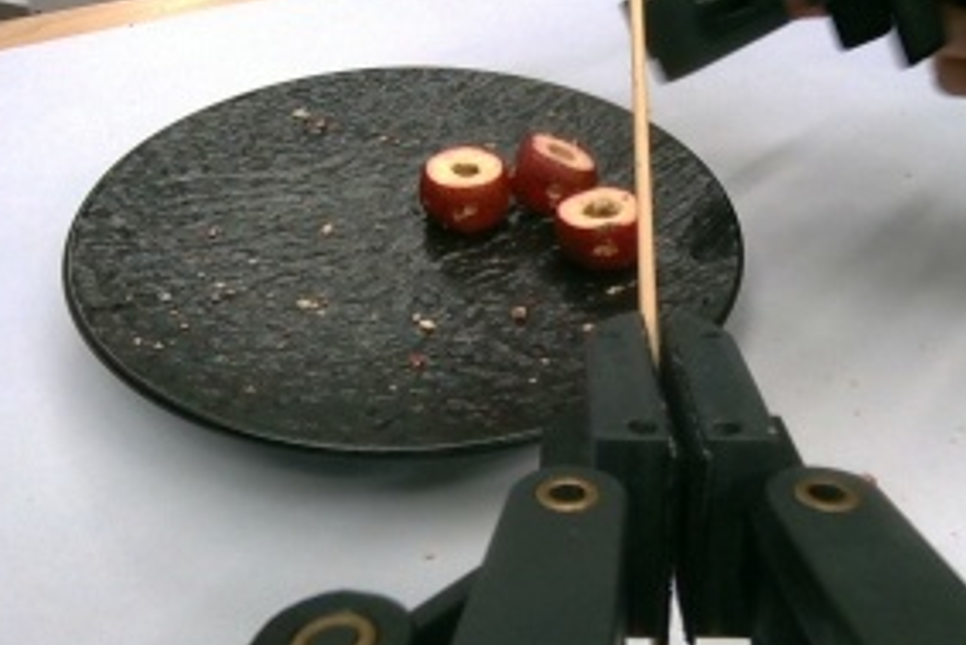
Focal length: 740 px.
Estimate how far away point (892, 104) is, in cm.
38.6
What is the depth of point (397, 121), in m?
0.30
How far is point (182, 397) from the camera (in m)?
0.17
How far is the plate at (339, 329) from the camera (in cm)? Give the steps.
Actual span ≈ 14.6 cm
Opposite edges: (66, 261), (564, 261)
Span in the image = 564 - 66 = 498 px
Depth = focal length · actual span / span in the image = 740 · 14.6 / 498 = 21.7 cm
